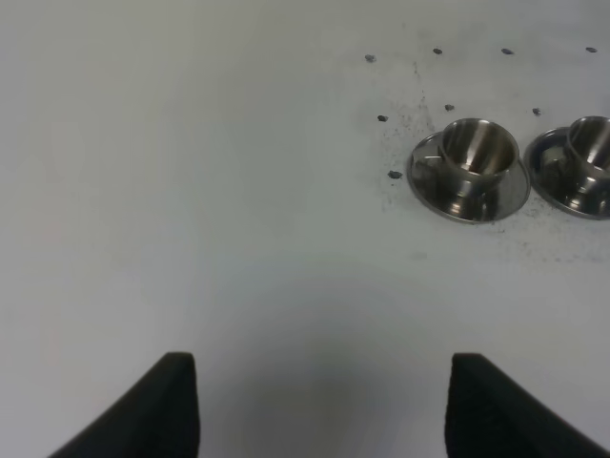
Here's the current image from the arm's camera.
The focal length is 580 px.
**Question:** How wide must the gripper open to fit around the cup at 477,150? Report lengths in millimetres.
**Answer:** Roughly 57 mm

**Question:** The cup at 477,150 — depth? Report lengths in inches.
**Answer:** Roughly 18 in

